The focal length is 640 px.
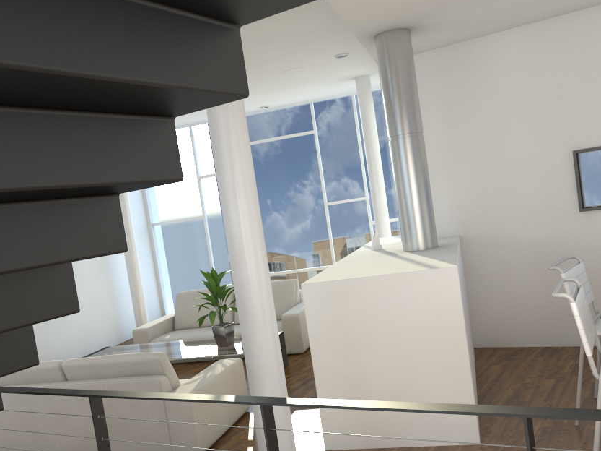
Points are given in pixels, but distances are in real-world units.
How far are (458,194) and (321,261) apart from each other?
3.17 meters

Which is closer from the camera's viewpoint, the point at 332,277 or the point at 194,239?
the point at 332,277

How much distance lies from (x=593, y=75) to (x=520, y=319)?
169 centimetres

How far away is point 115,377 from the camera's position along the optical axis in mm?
3425

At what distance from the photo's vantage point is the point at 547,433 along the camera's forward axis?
118 inches

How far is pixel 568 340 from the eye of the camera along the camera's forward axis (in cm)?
442

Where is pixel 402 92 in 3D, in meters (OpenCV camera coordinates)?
(0.62, -0.81, 3.96)

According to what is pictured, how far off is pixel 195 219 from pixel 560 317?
15.7 feet

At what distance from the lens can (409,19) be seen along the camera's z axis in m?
3.79

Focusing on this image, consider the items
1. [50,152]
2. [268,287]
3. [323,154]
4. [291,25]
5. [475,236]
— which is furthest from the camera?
[323,154]

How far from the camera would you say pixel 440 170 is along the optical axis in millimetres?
4764

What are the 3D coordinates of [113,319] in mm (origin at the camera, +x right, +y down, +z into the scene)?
(-2096, 1055, 7086)

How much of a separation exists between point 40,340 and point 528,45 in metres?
4.79

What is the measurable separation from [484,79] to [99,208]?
3487mm

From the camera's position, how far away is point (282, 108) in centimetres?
768

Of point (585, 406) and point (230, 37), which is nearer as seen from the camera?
point (230, 37)

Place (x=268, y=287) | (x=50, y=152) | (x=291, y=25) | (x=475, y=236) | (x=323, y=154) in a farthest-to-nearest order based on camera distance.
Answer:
(x=323, y=154) → (x=475, y=236) → (x=291, y=25) → (x=268, y=287) → (x=50, y=152)

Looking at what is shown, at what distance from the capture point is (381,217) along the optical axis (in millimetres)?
6406

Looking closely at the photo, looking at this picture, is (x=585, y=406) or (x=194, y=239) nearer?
(x=585, y=406)

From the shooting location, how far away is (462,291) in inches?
133

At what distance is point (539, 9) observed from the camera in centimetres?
404

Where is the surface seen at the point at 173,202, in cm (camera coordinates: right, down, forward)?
(-161, -30, 810)

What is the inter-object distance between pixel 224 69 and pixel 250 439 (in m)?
2.50
